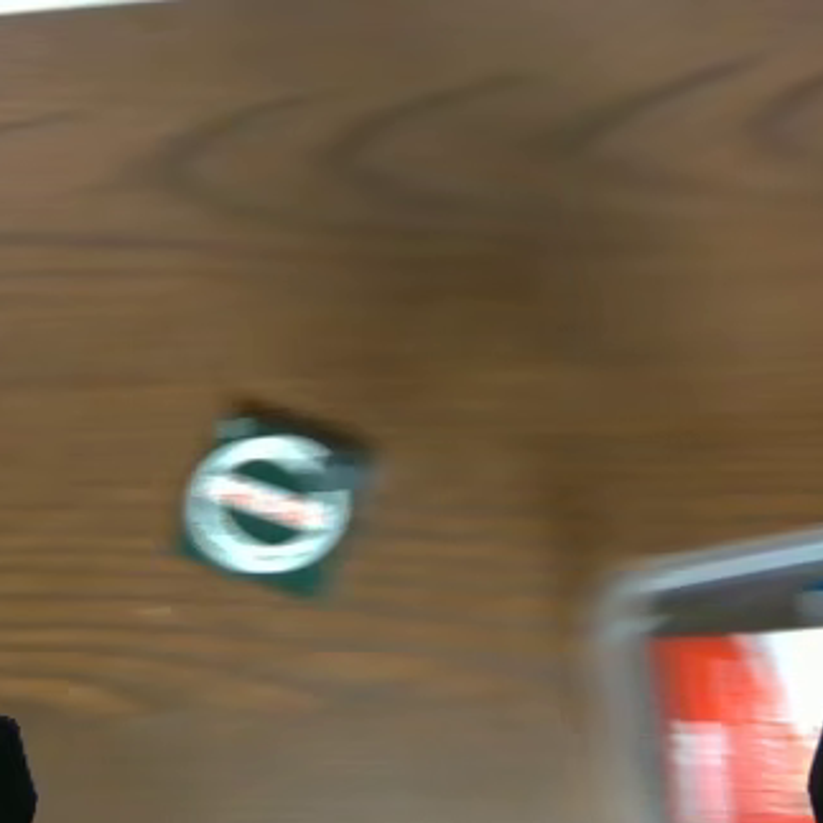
Ignoring sideways offset, the container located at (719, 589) is ahead of the fingertips along the approach axis by 215 mm.
In the left-right direction, the container is displaced from the claw by 133 mm to the right.
